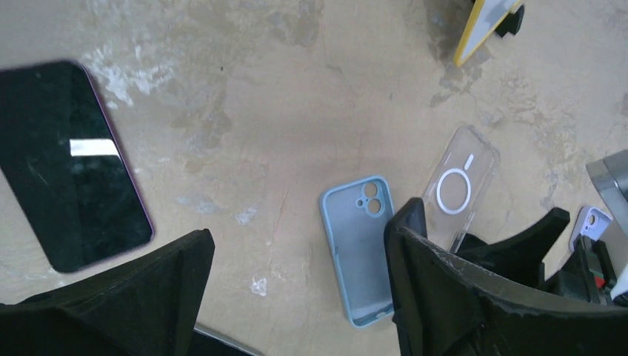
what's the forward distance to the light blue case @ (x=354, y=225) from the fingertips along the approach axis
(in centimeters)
10.7 cm
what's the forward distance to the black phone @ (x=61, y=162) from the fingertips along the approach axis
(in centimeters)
7.9 cm
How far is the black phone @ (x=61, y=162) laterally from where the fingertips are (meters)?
left 0.175 m
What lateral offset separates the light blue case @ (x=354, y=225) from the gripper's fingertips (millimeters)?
right 45 mm
